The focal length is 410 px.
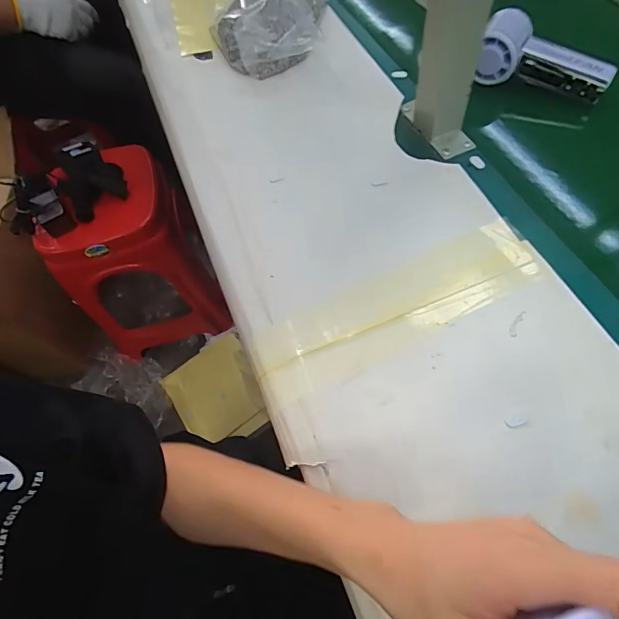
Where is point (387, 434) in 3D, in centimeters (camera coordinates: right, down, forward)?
(6.1, 9.8, 32.4)

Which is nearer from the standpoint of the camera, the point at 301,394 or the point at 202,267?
the point at 301,394

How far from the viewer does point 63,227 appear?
2.808ft

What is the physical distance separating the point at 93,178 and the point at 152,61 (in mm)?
362

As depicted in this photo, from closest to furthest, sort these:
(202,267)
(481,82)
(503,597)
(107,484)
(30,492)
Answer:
(503,597)
(30,492)
(107,484)
(481,82)
(202,267)

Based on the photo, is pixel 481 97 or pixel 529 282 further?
pixel 481 97

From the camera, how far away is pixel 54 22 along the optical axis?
94.9cm

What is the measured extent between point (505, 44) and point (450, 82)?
3.91 inches

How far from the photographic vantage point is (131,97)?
0.993 metres

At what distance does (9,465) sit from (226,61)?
0.545 meters

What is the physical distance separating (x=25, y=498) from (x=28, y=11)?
1128 mm

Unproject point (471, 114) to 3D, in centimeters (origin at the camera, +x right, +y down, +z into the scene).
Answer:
(20.7, -25.0, 53.0)

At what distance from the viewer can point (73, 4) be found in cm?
95.3

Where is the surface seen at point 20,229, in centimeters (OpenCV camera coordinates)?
(-60.2, -16.6, 86.3)

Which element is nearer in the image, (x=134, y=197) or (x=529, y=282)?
(x=529, y=282)

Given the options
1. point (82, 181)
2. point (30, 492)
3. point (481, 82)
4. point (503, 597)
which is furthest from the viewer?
point (82, 181)

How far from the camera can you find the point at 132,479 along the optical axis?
30.0cm

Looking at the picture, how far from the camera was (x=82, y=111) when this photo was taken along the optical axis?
1021mm

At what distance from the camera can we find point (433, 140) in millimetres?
449

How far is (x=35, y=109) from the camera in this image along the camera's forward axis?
104.4cm

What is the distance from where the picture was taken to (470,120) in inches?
21.20

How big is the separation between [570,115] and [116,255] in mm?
826

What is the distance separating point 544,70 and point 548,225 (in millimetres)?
196
